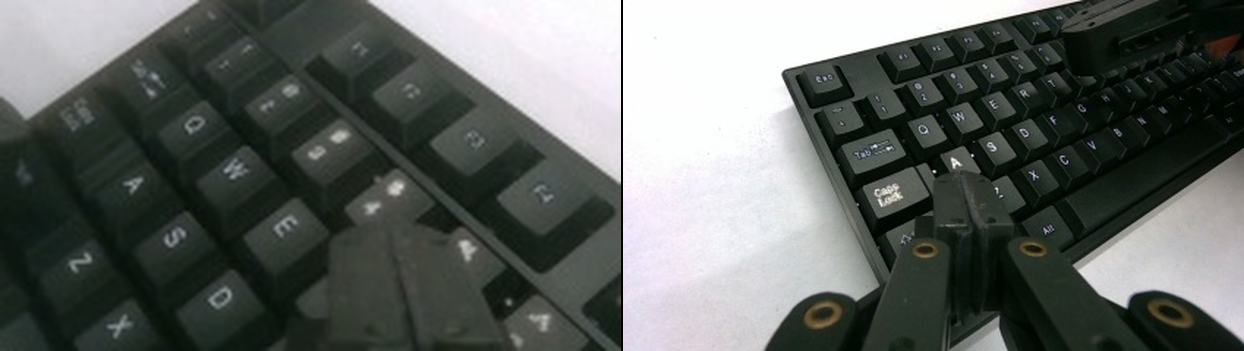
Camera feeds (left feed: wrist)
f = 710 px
**I'm trying to tell which is farther from the camera, the spot at pixel (x=154, y=66) or the spot at pixel (x=619, y=193).**
It would be the spot at pixel (x=154, y=66).

**Between the spot at pixel (x=342, y=313) and the keyboard at (x=258, y=115), what's closest to the camera?**
I'd say the spot at pixel (x=342, y=313).

**From this vantage point, how far off is the spot at pixel (x=327, y=118)? Round it.**
It's about 16 centimeters away.

**Tell me the distance between the camera and the spot at pixel (x=365, y=50). Round it.**
That's 16 centimeters.

**How far back from the lens is the spot at pixel (x=349, y=125)? Round it.**
That's 15 centimeters.

